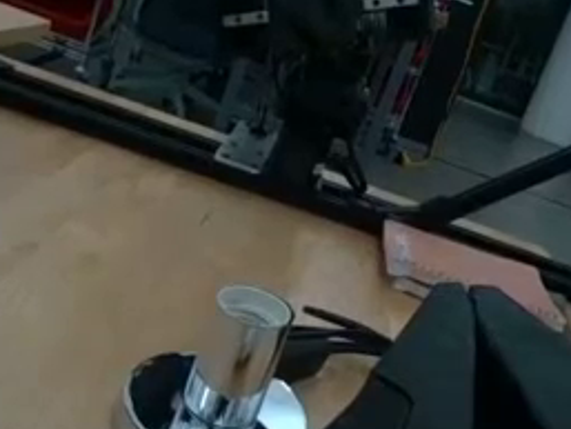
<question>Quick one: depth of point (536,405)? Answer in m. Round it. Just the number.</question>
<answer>0.07</answer>
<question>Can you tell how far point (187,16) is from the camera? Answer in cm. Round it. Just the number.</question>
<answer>346</answer>
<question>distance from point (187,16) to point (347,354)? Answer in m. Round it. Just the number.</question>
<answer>3.16</answer>
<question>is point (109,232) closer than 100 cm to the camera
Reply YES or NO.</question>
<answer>YES</answer>
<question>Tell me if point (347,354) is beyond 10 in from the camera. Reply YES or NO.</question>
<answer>YES</answer>
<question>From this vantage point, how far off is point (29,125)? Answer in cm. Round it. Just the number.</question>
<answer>73</answer>
